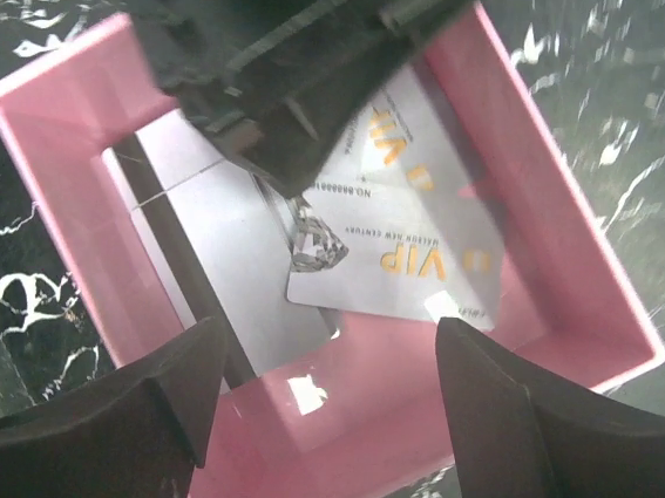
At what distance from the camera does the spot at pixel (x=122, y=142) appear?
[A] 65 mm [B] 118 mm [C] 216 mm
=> C
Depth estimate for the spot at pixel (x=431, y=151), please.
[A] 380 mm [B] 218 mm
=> B
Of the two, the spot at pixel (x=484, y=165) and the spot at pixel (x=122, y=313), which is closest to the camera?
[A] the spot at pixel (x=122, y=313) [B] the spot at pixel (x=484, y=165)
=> A
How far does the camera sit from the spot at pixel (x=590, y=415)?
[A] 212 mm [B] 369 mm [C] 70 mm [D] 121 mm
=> C
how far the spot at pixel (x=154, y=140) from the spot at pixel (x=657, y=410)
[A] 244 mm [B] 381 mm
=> A
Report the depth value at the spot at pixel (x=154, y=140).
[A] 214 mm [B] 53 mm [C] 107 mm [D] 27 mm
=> A
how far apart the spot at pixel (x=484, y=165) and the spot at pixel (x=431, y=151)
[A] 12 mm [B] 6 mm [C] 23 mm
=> C
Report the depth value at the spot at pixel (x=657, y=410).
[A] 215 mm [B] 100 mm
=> A
